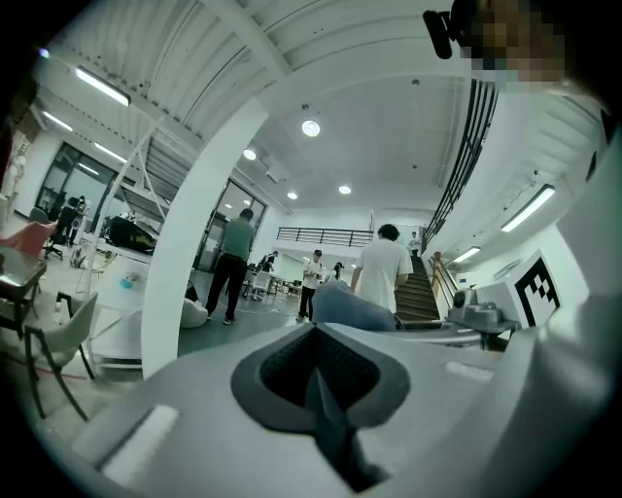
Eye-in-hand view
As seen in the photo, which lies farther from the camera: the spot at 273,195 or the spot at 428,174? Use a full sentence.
In terms of distance to the camera, between the spot at 273,195 and the spot at 428,174 the larger belongs to the spot at 273,195.

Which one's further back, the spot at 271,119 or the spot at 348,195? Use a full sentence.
Ranking the spot at 271,119 and the spot at 348,195 by depth, the farther comes out as the spot at 348,195.

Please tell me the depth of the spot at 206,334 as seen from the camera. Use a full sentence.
From the viewpoint of this photo, the spot at 206,334 is 4.2 feet away.

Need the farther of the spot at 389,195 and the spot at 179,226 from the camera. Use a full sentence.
As for the spot at 389,195 and the spot at 179,226, the farther away is the spot at 389,195.

